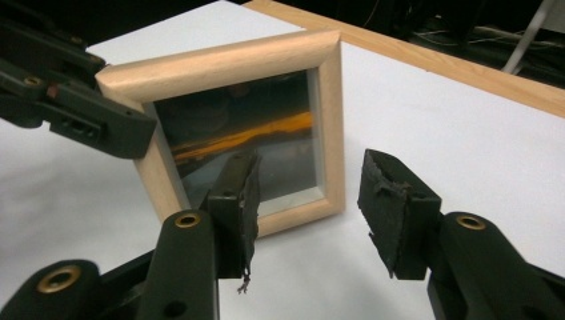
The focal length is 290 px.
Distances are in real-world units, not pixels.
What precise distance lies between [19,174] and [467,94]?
0.444m

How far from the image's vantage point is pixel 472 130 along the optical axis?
27.2cm

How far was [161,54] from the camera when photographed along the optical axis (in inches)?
15.89

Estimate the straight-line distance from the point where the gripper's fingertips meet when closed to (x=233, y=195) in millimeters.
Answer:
43

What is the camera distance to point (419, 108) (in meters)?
0.297

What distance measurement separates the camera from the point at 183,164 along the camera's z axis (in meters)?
0.166

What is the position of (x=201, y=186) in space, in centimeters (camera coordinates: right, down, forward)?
(-4.9, 1.6, 17.6)

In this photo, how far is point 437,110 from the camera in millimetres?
295

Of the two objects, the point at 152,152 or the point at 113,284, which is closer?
the point at 113,284

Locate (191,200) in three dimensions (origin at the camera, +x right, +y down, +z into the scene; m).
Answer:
(-0.056, 0.025, 0.179)

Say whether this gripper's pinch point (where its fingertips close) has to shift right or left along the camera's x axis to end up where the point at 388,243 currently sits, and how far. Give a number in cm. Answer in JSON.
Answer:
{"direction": "right", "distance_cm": 2.0}

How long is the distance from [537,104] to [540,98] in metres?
0.017

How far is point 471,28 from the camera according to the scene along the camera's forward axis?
1484 millimetres

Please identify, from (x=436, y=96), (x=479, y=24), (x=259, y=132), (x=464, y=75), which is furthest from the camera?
(x=479, y=24)

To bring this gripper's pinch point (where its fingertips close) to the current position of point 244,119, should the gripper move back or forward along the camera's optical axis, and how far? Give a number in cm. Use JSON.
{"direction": "forward", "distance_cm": 5.1}

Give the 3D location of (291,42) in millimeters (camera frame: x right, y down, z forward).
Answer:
(5, -60, 148)

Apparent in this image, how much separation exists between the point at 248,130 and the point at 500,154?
0.225 meters

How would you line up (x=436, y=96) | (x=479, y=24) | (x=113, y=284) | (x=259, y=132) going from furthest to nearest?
(x=479, y=24)
(x=436, y=96)
(x=259, y=132)
(x=113, y=284)

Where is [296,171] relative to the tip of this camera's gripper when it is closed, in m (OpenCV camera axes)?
(0.001, 0.001, 0.077)

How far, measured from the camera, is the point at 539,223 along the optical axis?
0.668 ft

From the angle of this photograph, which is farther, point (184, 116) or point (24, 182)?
point (24, 182)

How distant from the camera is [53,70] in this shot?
0.157m

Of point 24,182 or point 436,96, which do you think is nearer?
point 24,182

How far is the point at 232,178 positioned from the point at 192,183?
0.098 metres

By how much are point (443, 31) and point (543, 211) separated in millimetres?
1894

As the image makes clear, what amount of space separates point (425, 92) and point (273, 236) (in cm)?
23.5

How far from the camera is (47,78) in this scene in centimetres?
15.7
